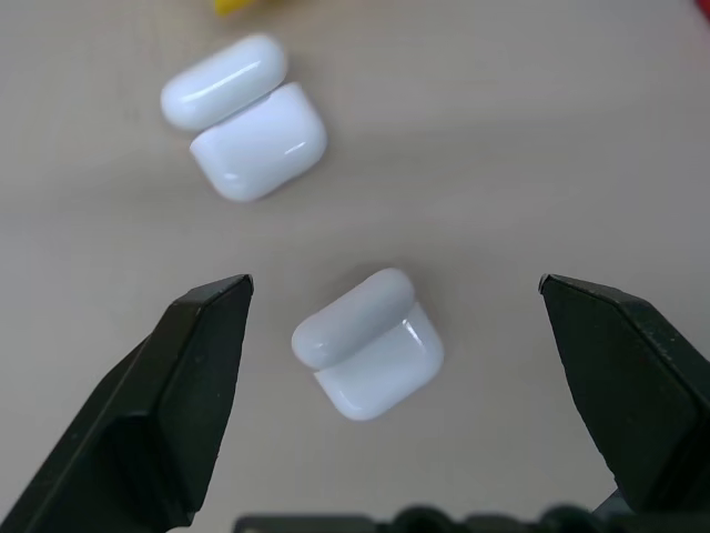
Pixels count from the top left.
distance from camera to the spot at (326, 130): 19.0 cm.
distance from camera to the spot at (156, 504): 6.4 cm.
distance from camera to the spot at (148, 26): 17.9 cm.
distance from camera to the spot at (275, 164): 17.1 cm.
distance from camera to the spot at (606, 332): 7.8 cm.
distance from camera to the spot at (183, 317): 7.2 cm.
